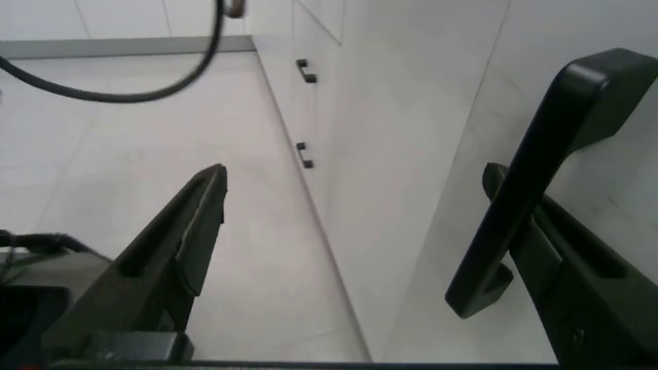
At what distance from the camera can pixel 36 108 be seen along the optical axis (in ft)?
4.585

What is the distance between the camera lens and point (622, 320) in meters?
0.064

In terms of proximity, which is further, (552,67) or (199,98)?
(199,98)

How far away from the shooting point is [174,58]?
188.1 centimetres

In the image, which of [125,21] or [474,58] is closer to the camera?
[474,58]

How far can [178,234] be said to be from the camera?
87mm

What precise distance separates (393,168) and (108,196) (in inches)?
37.76

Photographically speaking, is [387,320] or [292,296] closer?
[387,320]

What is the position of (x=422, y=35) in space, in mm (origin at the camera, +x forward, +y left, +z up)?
(345, -97, 152)

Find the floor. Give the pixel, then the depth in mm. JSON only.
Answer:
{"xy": [134, 134], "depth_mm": 1295}

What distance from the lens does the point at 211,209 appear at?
0.344 feet

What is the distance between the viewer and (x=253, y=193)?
1.069m

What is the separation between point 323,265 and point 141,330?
0.828m

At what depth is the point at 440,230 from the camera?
0.339 metres

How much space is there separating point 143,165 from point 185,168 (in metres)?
0.146

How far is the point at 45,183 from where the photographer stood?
105.5cm

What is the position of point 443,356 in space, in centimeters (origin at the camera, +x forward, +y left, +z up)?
(35.2, -12.2, -18.4)
